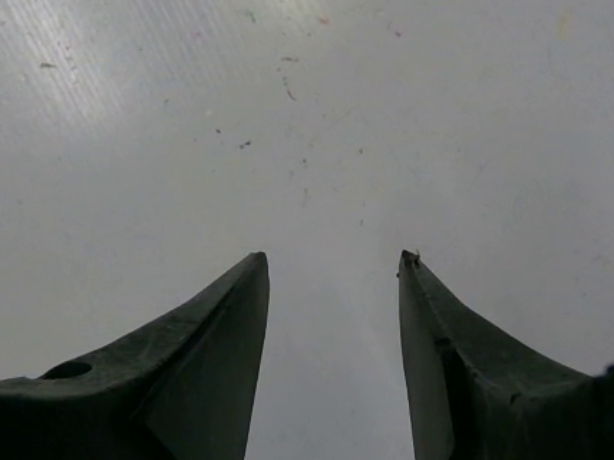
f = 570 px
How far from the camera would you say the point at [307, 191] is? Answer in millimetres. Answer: around 315 millimetres
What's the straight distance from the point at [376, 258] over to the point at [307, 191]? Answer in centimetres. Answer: around 5.5 centimetres
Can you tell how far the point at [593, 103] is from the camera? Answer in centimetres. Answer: around 31.3 centimetres
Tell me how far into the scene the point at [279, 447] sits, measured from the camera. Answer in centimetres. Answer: around 34.1 centimetres
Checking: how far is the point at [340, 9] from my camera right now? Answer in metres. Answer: around 0.298 metres
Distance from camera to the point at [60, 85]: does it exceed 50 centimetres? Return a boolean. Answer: false
